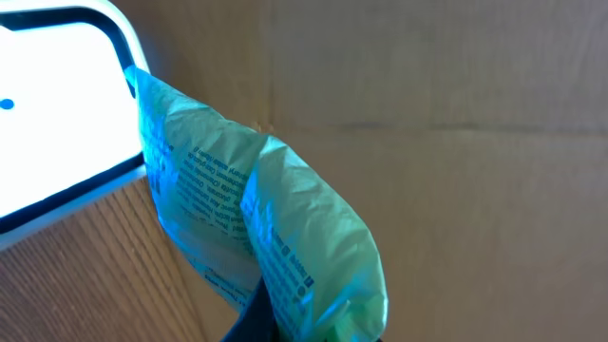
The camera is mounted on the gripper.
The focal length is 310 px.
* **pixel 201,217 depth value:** 3.7 inches
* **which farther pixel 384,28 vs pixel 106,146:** pixel 384,28
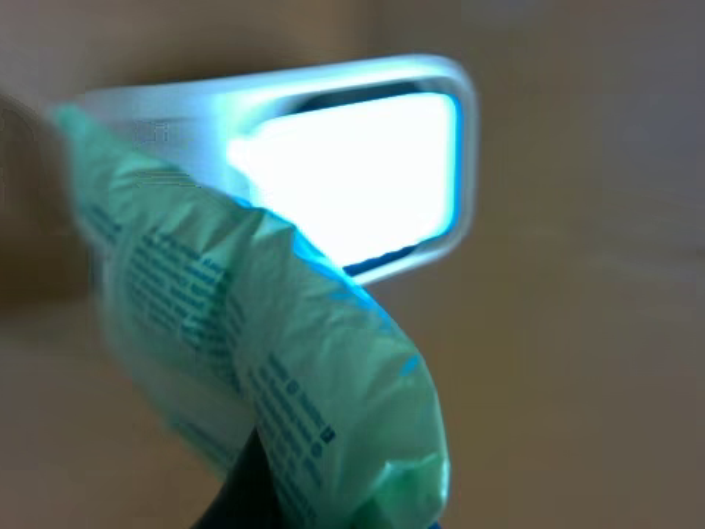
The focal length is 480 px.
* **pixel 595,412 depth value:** 11.4 inches
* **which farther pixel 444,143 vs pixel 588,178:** pixel 588,178
